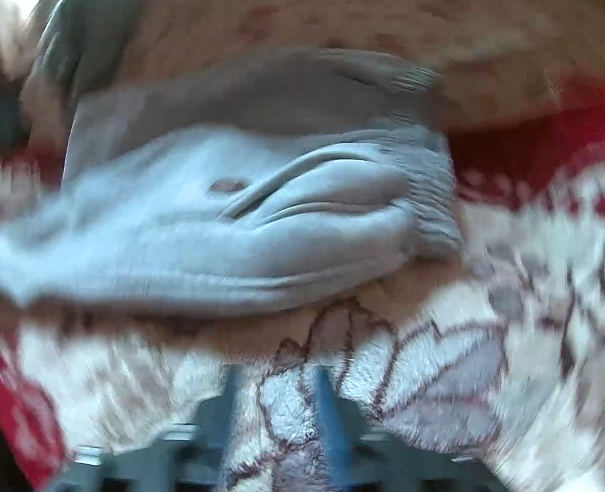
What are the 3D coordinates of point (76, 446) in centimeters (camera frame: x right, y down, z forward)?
(-15.5, 13.3, 13.4)

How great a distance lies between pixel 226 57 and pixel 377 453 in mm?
473

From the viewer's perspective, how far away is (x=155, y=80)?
0.431 metres

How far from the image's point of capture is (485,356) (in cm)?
13.9

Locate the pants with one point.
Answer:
(189, 229)

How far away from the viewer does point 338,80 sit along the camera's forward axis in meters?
0.344

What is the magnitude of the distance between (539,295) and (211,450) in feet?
0.672

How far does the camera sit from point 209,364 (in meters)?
0.168

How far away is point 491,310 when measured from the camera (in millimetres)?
156

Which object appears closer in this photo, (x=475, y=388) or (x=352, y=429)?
(x=352, y=429)

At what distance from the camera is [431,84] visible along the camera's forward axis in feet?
0.999

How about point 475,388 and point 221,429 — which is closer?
point 221,429

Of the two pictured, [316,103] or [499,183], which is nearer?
[499,183]

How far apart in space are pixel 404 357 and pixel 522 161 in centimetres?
24.3

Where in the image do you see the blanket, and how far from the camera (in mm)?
(429,375), 140 mm

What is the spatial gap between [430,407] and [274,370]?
87 millimetres

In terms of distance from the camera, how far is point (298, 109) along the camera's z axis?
1.231 ft

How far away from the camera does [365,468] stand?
0.062m

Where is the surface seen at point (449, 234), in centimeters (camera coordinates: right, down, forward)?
(9.5, -1.0, 18.3)
